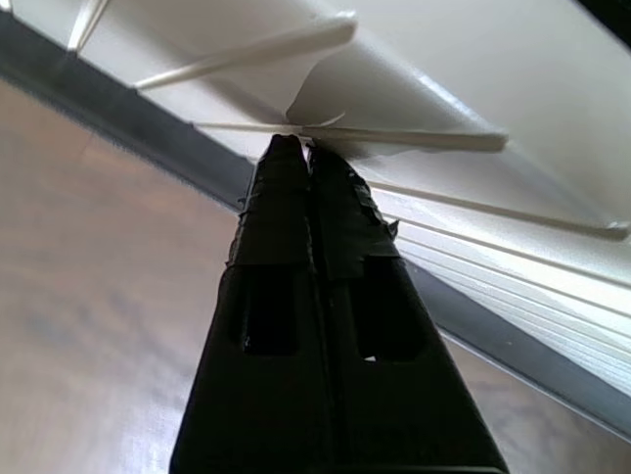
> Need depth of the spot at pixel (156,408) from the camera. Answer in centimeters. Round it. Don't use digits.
Fifty centimetres.
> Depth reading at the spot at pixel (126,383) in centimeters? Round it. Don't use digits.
Forty-eight centimetres.
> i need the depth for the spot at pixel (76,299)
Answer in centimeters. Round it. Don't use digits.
Forty-five centimetres.
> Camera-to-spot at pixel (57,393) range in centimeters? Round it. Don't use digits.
Forty-six centimetres.
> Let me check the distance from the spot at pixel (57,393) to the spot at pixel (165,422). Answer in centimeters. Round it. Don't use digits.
Nine centimetres.
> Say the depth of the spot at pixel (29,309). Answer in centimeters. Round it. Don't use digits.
Forty-four centimetres.
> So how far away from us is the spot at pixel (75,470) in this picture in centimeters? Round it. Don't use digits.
Forty-eight centimetres.
